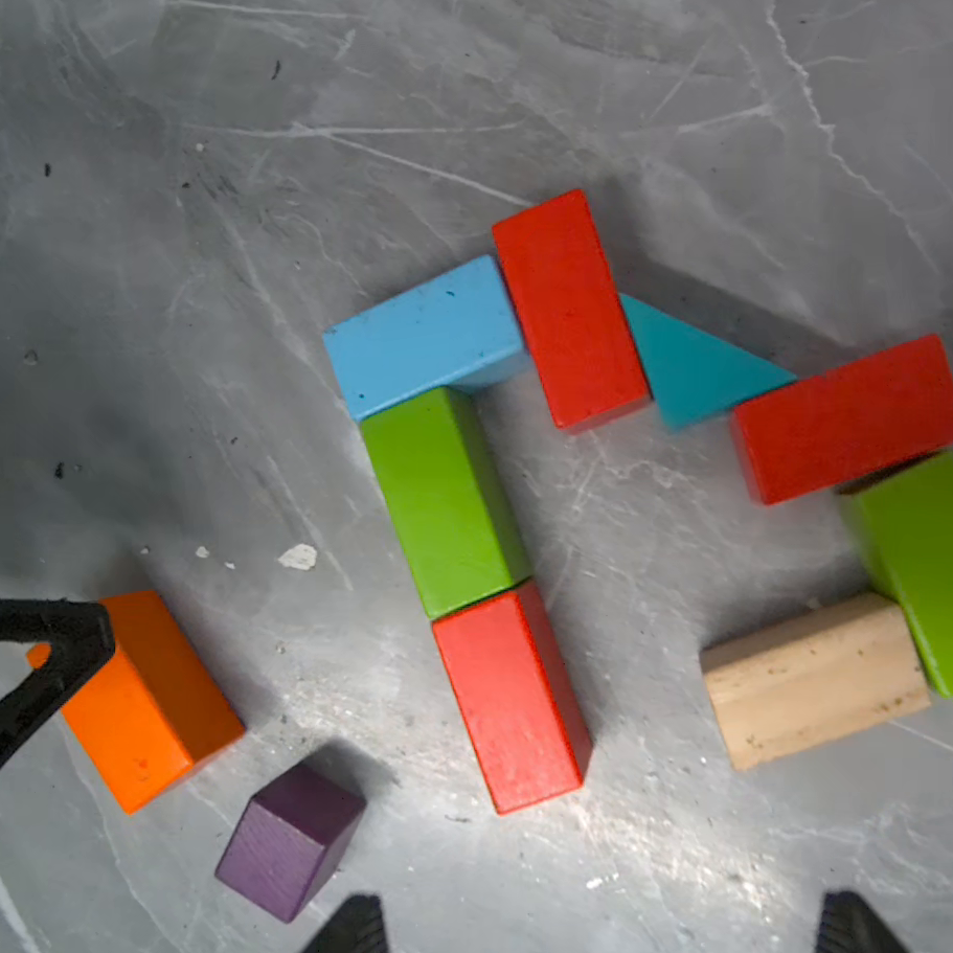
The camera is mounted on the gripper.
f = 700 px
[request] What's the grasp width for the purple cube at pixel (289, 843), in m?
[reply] approximately 0.033 metres
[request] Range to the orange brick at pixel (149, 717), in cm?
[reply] approximately 22.4 centimetres
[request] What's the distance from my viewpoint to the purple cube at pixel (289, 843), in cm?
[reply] approximately 22.2 centimetres
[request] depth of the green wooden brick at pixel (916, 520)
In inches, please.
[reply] approximately 7.8 inches
